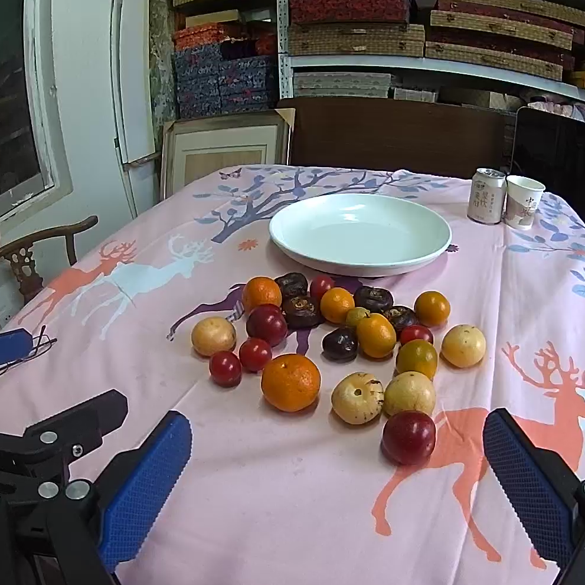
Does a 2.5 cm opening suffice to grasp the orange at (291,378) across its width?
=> Nope
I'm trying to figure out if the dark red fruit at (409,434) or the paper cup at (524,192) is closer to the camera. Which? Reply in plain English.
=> Of the dark red fruit at (409,434) and the paper cup at (524,192), nearest the camera position is the dark red fruit.
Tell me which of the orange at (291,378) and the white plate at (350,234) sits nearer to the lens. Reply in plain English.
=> Weighing the orange at (291,378) against the white plate at (350,234) for camera distance, the nearer is the orange.
